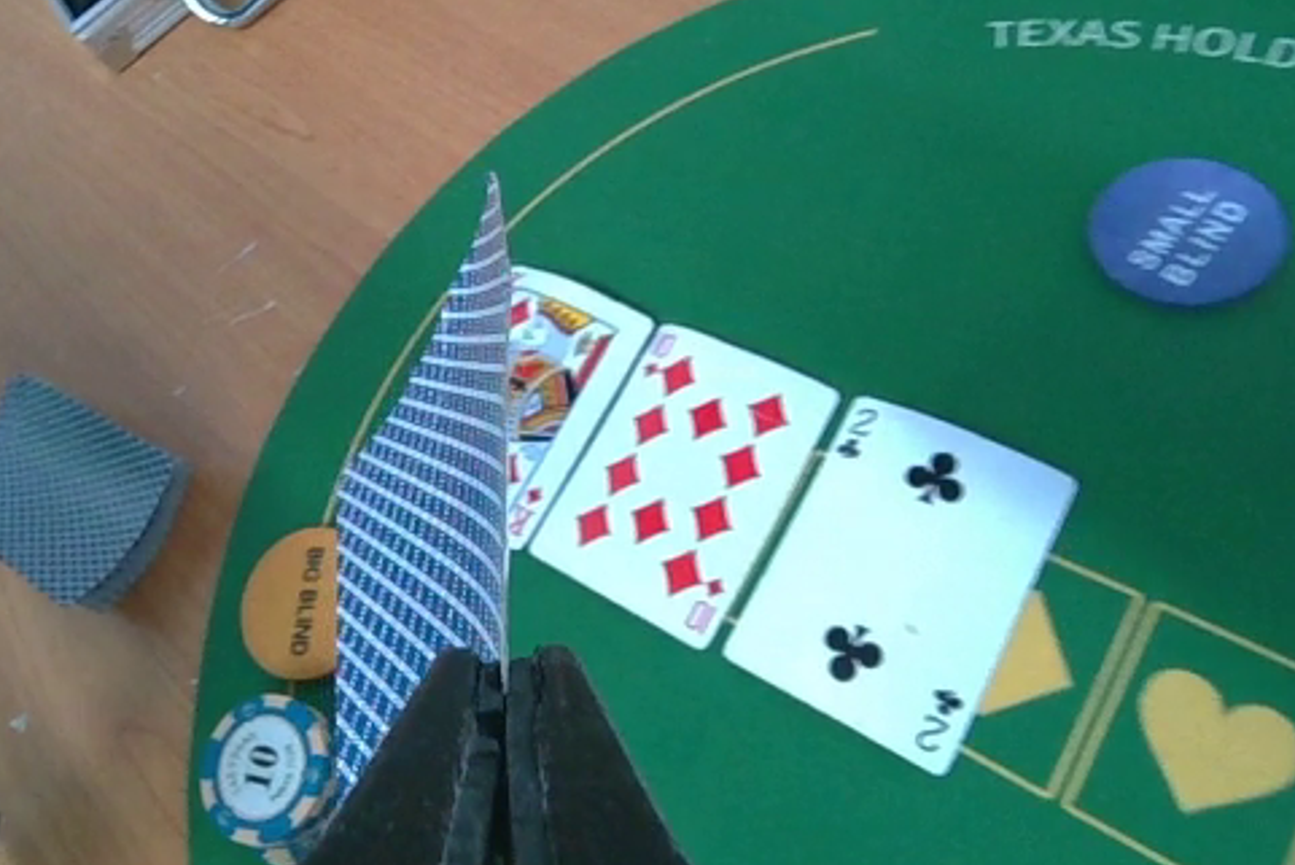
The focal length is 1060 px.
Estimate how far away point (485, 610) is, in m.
0.105
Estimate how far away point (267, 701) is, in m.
0.304
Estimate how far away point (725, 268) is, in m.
0.340
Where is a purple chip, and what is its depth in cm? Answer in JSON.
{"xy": [1185, 233], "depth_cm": 28.9}
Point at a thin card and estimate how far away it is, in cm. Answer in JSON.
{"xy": [887, 602], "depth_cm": 27.6}
